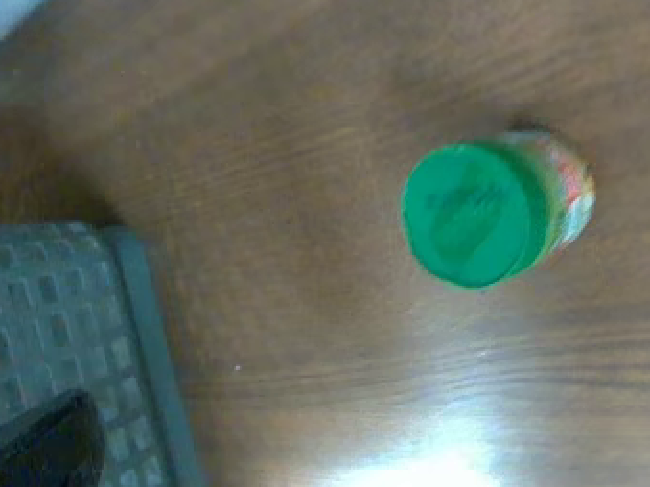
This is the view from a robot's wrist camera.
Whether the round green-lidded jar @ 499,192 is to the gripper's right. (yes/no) Yes.
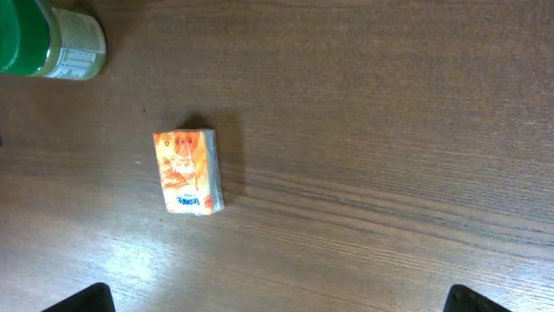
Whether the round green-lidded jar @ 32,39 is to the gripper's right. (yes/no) No.
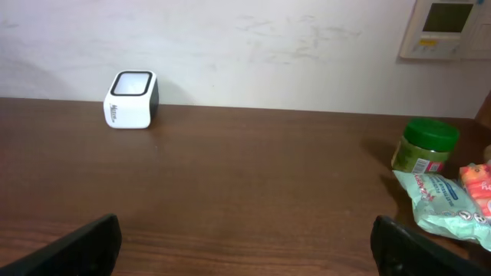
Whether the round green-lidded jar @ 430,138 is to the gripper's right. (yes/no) Yes.
